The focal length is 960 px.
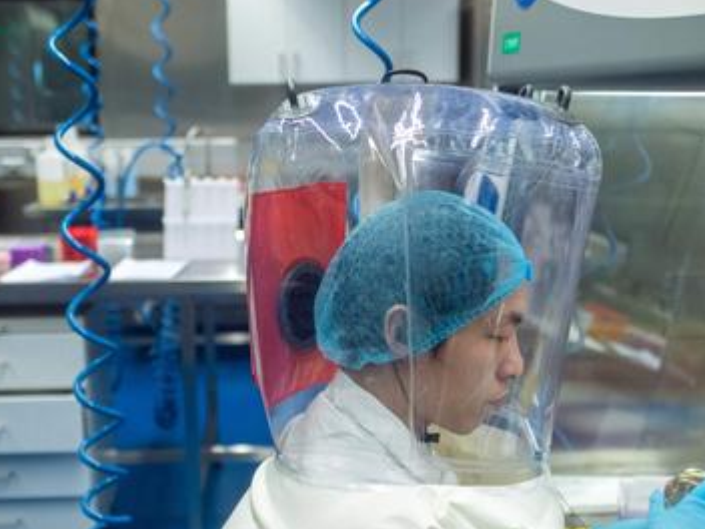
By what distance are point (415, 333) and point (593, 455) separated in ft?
2.75

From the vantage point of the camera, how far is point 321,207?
1.00 m

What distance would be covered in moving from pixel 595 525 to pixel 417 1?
459 centimetres

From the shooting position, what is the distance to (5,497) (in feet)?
9.13

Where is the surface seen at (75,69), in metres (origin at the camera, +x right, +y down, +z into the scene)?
(-0.35, -0.24, 1.22)

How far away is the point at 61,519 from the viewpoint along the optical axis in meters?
2.83

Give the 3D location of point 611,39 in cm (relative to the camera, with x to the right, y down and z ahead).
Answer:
(23, -20, 89)

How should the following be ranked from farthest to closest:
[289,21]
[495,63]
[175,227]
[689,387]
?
[289,21] → [175,227] → [689,387] → [495,63]

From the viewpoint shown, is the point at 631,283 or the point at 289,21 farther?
the point at 289,21

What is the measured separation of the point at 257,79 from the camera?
546cm

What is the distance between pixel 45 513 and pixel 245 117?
3.41 metres

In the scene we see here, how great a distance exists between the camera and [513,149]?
1.01 metres

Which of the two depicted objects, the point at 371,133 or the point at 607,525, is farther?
the point at 607,525

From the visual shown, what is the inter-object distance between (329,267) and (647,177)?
0.79m

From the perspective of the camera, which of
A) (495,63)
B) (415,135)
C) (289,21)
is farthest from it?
(289,21)

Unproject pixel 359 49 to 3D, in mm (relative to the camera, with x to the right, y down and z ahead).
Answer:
(34, -1177, 5444)

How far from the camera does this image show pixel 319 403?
96cm

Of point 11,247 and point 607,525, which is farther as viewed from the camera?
point 11,247

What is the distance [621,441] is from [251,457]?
202cm

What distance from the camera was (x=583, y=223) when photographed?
1082 millimetres

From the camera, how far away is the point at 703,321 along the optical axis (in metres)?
1.51

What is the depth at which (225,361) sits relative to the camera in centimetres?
536

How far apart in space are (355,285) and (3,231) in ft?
17.2
